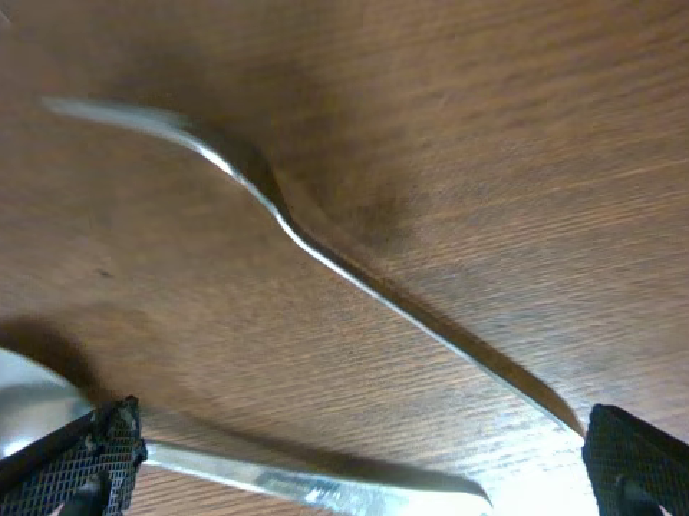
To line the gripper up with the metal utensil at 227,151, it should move 4.1 cm left and 4.1 cm up.
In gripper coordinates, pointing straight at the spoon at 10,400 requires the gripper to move down.
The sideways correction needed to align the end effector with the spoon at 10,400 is 11.4 cm left.
